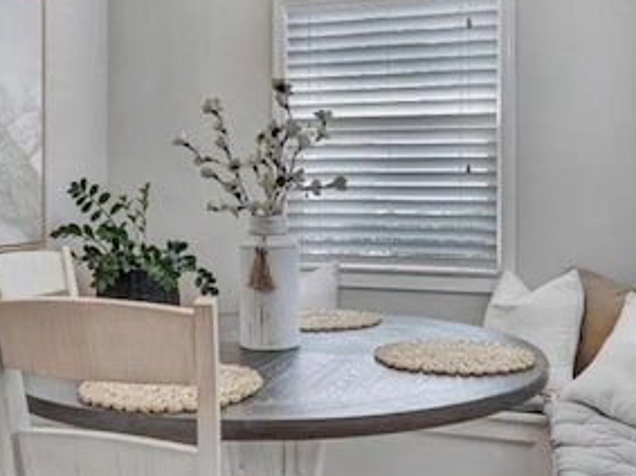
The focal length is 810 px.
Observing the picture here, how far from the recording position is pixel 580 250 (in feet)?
10.5

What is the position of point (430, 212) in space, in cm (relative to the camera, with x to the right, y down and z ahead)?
(46, -11, 337)

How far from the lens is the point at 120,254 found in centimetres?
311

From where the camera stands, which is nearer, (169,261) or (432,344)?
(432,344)

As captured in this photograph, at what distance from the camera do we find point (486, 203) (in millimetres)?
3306

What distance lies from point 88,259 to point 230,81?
103 cm

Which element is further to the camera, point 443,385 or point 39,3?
point 39,3

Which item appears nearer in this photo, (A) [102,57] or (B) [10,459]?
(B) [10,459]

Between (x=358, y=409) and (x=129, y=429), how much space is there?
1.32 feet

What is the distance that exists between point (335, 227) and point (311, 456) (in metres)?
1.64

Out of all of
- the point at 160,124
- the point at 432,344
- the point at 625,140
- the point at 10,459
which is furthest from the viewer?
the point at 160,124

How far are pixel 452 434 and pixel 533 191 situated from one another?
104cm

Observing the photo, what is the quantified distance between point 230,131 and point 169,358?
254 centimetres

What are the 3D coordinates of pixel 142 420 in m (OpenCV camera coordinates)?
(-0.30, 0.31, 1.38)

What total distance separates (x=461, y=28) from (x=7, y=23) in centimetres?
178

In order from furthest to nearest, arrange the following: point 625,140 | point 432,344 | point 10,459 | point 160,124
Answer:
point 160,124 > point 625,140 > point 432,344 > point 10,459

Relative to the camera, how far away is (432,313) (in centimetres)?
336

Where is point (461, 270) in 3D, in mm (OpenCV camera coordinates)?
(578, 128, 3325)

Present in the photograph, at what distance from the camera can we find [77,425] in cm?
143

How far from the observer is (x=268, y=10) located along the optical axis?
3.54 metres

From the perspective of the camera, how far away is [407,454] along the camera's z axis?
2.86 m

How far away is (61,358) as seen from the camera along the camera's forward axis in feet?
4.16

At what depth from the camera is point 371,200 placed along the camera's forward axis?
11.3 feet
